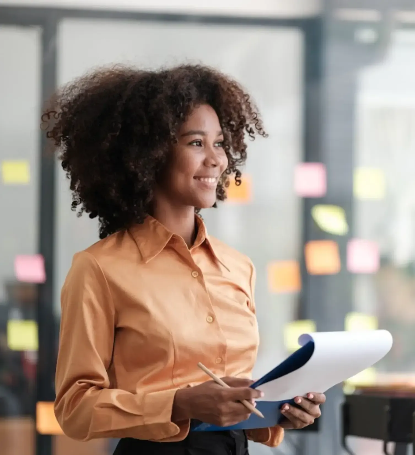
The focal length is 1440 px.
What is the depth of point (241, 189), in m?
7.653
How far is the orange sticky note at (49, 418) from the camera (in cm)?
728.0
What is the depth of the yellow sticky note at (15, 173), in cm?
733.5
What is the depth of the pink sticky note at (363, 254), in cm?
781.6
